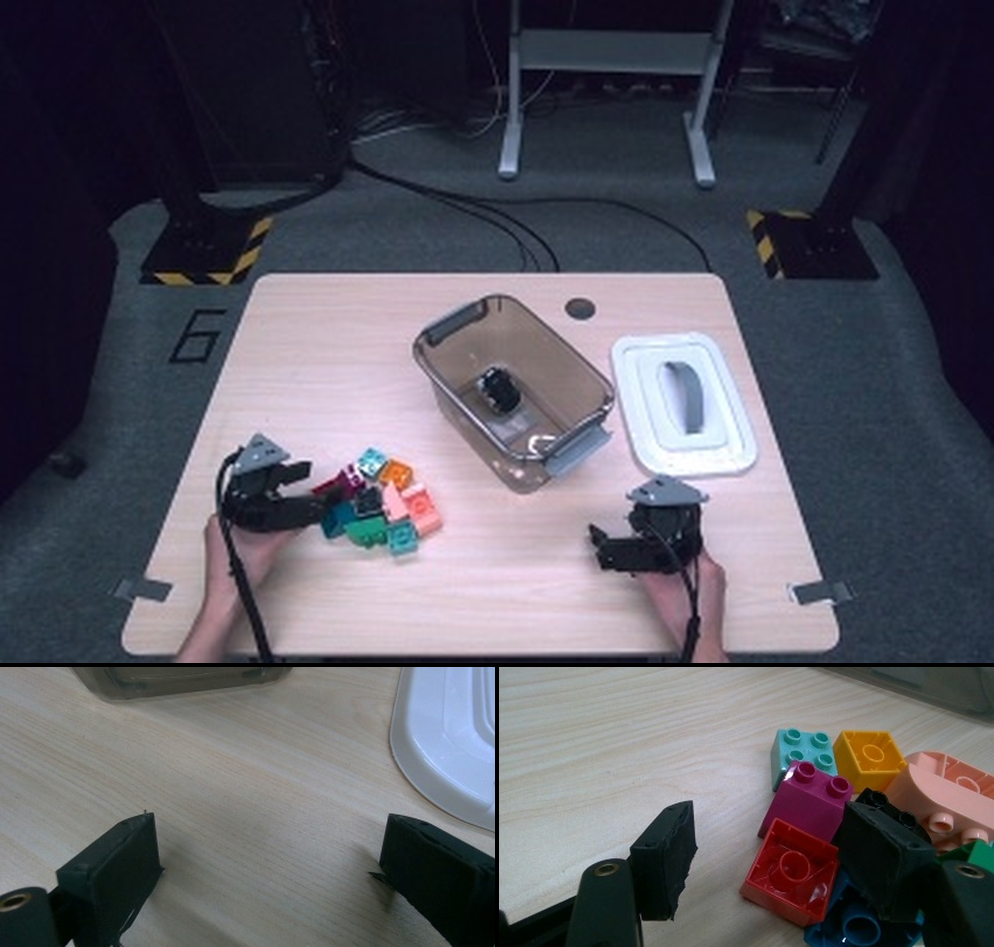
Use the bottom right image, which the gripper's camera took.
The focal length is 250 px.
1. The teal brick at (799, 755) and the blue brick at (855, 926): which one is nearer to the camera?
The blue brick
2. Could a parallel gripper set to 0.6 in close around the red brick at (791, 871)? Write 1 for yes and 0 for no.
0
